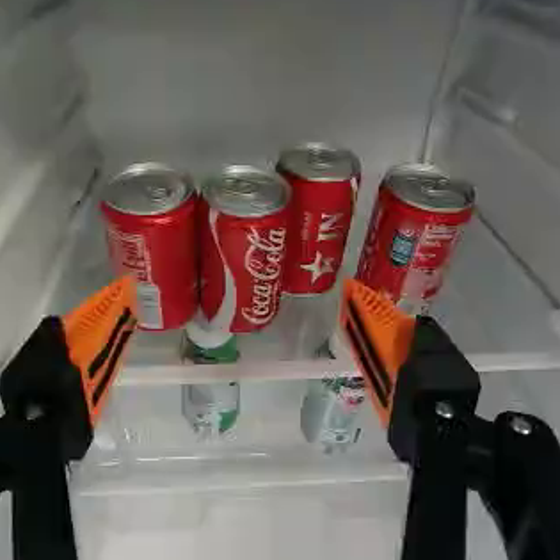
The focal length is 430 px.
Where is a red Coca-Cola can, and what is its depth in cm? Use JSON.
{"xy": [244, 205], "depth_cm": 25.3}
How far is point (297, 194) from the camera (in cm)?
27.8
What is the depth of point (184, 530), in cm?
50.5
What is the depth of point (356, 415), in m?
0.367
